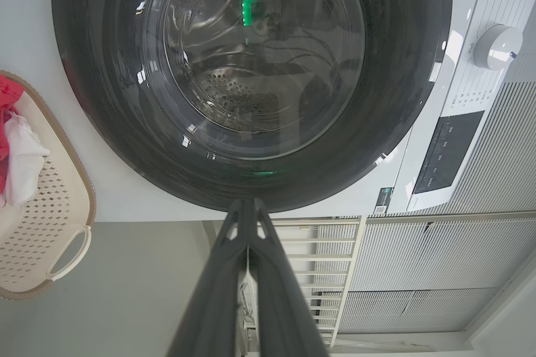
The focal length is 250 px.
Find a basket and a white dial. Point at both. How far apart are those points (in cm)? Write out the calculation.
Basket: pixel (36, 227), depth ≈ 47.1 cm
White dial: pixel (500, 42), depth ≈ 32.5 cm
Offset in the image plane ≈ 80.2 cm
Depth offset = 47.1 - 32.5 = 14.6 cm
Distance = sqrt(offset in the image plane^2 + depth offset^2) = sqrt(80.2^2 + 14.6^2) = 81.5 cm
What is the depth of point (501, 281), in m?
2.200
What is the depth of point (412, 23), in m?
0.295
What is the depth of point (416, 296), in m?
2.405
